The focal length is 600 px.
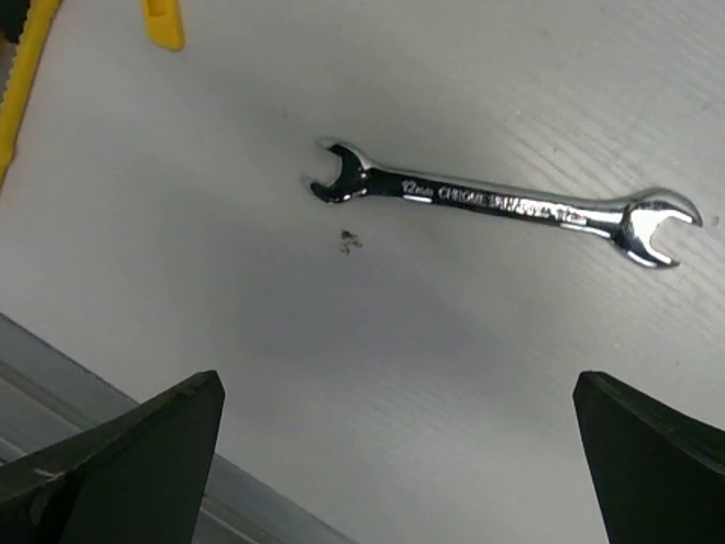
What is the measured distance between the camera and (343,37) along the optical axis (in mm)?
225

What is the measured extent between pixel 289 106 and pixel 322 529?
0.603 ft

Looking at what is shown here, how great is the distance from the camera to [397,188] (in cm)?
22.8

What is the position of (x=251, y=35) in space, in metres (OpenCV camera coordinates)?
(-0.042, -0.090, 0.231)

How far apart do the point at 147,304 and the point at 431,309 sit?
0.12 meters

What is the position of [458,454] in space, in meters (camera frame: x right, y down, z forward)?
(0.040, 0.077, 0.245)

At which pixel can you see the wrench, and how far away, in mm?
(505,206), 222 mm

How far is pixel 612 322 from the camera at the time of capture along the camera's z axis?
22.4cm

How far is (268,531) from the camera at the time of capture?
275mm

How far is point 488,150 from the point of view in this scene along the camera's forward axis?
0.729 feet

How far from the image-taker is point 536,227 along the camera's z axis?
22.4cm

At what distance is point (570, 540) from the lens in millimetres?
242

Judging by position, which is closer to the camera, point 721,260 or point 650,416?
point 650,416

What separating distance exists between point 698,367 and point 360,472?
145 millimetres

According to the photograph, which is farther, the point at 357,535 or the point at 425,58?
the point at 357,535

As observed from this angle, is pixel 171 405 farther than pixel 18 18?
No

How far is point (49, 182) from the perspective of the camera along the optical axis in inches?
10.14

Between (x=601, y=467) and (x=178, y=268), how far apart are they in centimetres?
18.7
